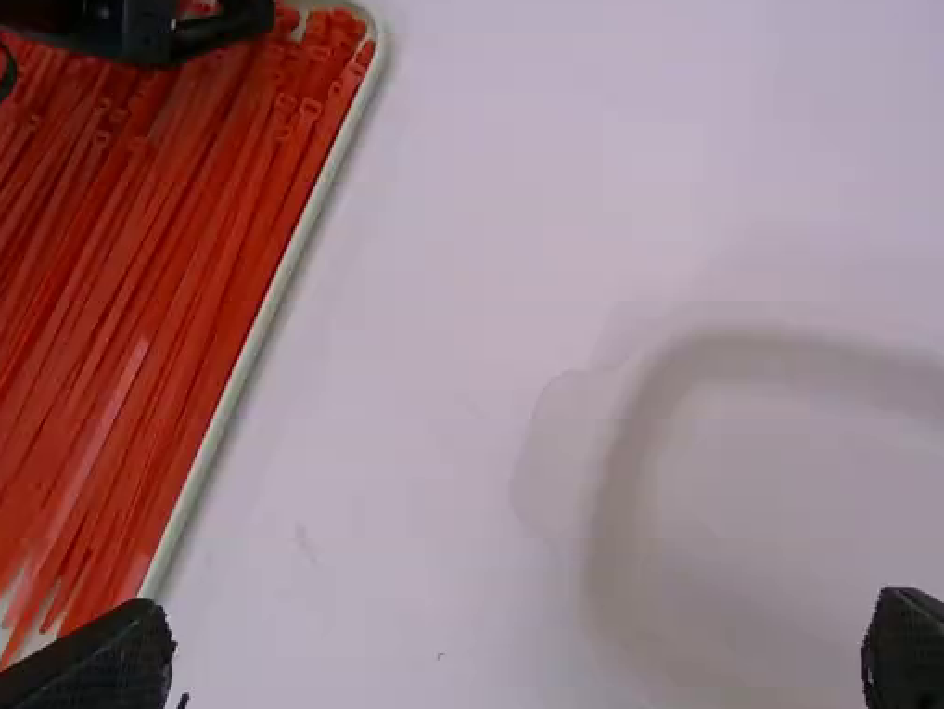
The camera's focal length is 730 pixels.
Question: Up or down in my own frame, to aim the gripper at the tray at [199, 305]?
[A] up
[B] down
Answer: B

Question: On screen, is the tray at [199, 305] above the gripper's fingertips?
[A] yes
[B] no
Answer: A

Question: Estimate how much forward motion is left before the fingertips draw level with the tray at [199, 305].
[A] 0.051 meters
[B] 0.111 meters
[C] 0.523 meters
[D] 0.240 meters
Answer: D

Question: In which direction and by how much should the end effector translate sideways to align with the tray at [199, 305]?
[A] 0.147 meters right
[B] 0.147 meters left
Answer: B

